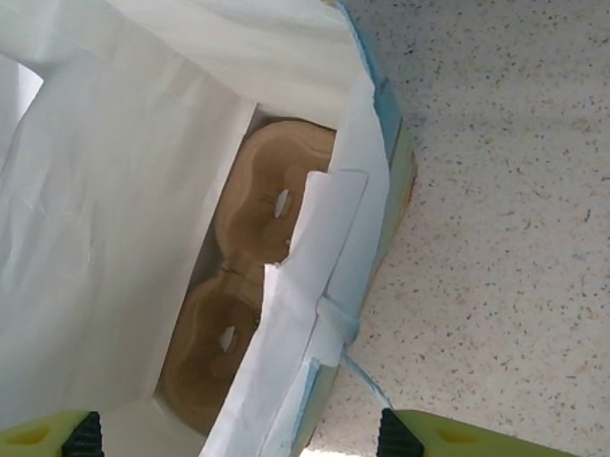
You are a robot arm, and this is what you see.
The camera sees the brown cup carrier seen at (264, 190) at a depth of 14.2 inches.
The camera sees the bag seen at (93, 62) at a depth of 8.5 inches.
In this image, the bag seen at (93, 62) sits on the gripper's left.
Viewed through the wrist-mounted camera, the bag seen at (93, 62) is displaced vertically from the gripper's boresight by 1.7 inches up.
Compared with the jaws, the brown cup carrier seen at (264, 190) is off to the right.
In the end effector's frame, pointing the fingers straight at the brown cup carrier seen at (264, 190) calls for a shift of 0.8 inches right and 2.3 inches down.
